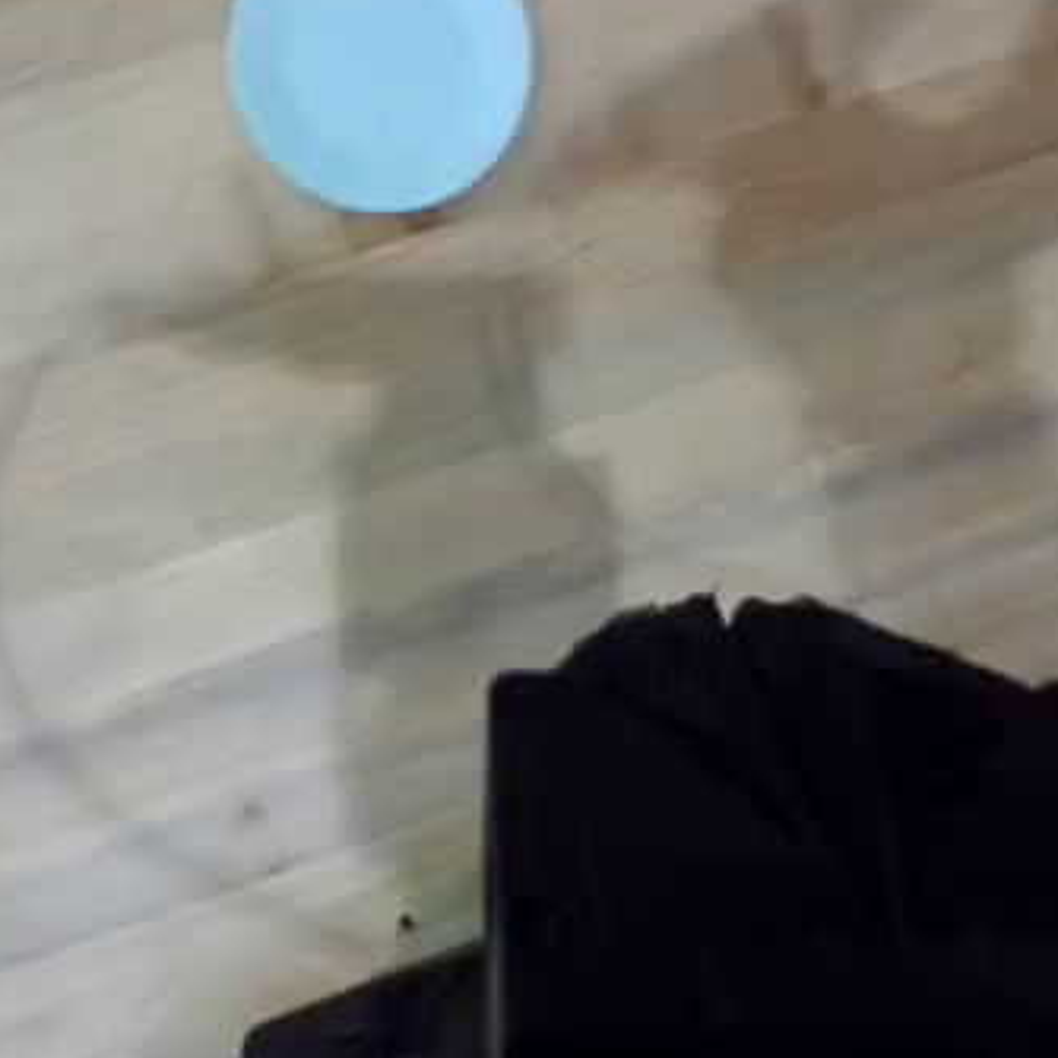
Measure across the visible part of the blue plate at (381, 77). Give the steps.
True size: about 11.3 cm
Opposite edges: (233, 82), (530, 94)
Apparent size = sqrt((530 - 233)^2 + (94 - 82)^2) = 297 px
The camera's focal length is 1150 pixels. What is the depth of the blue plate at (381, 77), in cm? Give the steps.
Depth = focal length * true size / apparent size = 1150 * 11.3 / 297 = 43.8 cm
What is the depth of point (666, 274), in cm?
47.1
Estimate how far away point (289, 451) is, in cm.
46.0
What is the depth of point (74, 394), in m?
0.45
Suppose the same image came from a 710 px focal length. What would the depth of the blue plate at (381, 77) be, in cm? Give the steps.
Depth = focal length * true size / apparent size = 710 * 11.3 / 297 = 27.0 cm
